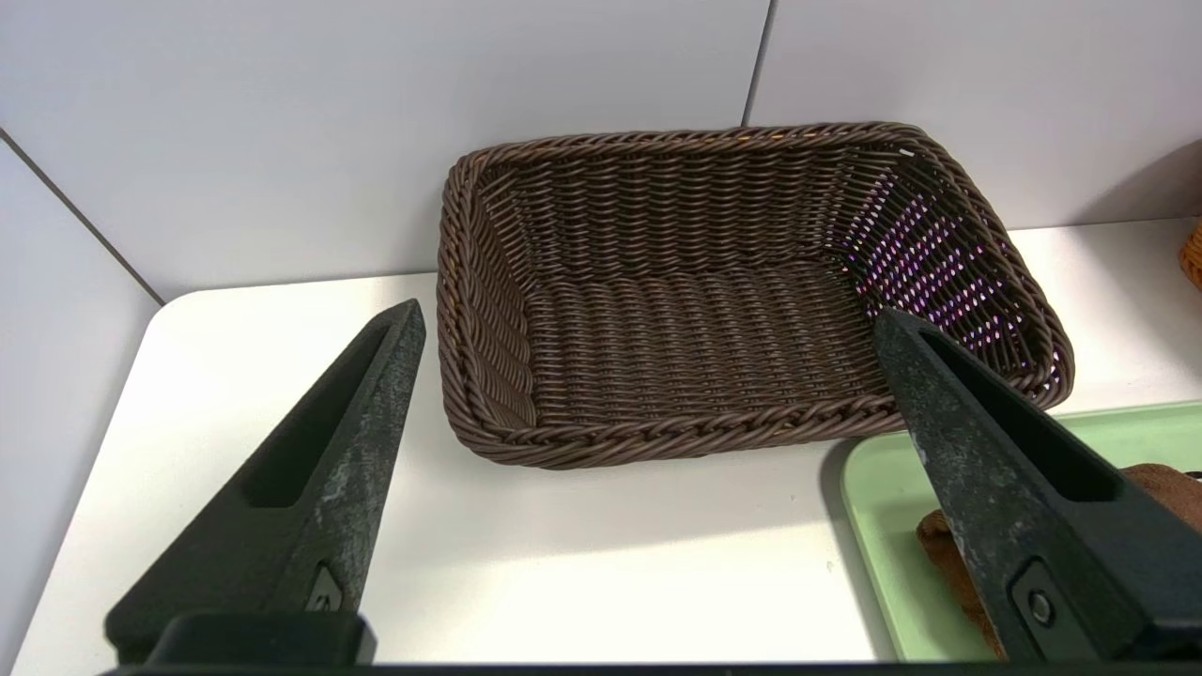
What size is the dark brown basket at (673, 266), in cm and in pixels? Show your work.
True size ~ 29.6 cm
Edge pixels: (437, 313), (1023, 264)
Size in the image = sqrt((1023 - 437)**2 + (313 - 264)**2) = 588 px
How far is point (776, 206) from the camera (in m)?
0.395
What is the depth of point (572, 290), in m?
0.408
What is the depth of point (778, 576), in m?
0.317
